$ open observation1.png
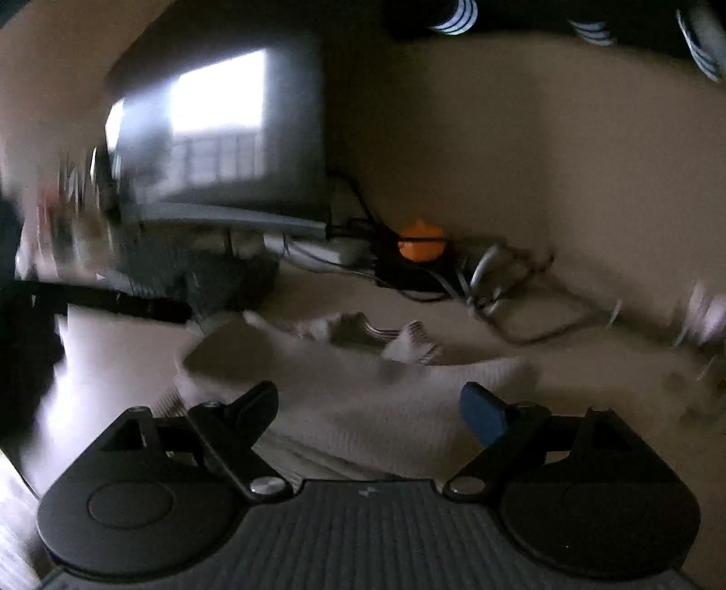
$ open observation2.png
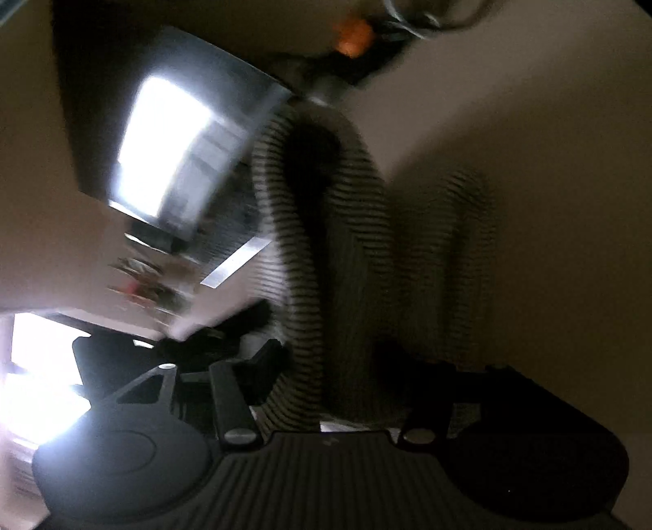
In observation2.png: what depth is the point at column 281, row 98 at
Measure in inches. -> The camera is 12.8 inches from the point at column 281, row 98.
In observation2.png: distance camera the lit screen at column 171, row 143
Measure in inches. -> The depth is 17.0 inches.
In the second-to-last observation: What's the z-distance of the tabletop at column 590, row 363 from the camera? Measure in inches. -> That's 10.3 inches.
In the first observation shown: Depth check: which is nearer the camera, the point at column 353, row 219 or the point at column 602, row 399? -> That would be the point at column 602, row 399.
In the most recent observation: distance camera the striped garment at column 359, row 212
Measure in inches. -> Close to 4.6 inches.
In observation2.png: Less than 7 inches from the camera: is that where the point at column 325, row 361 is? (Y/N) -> Y
